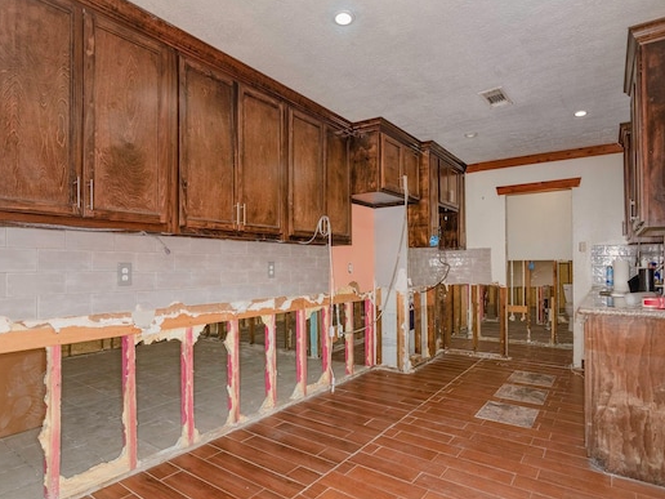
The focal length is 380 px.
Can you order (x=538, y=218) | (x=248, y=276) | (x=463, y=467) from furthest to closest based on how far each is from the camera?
(x=538, y=218) → (x=248, y=276) → (x=463, y=467)

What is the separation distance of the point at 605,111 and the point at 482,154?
1.58 meters

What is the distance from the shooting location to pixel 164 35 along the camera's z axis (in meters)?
2.35

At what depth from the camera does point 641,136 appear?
225cm

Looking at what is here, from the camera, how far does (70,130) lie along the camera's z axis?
6.46 feet

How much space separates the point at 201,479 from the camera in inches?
86.9

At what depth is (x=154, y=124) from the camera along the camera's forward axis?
7.60ft

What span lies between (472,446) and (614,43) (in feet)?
9.11

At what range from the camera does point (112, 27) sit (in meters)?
2.17

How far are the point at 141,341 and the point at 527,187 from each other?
4802mm

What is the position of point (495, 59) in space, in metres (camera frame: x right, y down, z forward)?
(1.12, -1.29, 2.58)

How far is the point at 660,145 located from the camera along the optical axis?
7.17 ft

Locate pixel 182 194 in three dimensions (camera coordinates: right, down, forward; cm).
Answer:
(-92, -34, 244)

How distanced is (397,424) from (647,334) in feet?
5.80

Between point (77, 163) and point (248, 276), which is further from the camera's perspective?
point (248, 276)

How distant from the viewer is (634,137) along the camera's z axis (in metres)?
2.58

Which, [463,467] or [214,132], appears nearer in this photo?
[463,467]

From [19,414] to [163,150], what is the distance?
7.63 ft

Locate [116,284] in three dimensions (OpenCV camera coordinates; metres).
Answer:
(-1.35, 0.22, 2.48)

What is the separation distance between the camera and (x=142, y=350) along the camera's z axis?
585 cm

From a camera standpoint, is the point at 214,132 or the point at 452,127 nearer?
the point at 214,132

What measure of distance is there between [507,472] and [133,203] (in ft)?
8.70

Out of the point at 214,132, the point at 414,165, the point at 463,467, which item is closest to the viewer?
the point at 463,467
